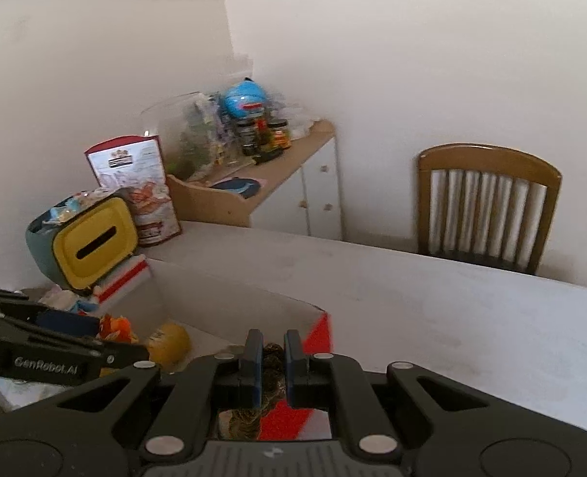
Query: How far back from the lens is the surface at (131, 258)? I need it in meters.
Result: Maybe 0.648 meters.
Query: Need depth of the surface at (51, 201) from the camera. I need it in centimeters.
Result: Roughly 63.8 centimeters from the viewpoint.
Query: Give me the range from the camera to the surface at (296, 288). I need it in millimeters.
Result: Around 539 millimeters.
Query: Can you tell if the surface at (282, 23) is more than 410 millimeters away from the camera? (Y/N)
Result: Y
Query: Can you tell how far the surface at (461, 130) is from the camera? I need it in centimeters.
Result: About 98.8 centimeters from the camera.
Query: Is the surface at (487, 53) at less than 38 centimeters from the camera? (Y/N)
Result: N
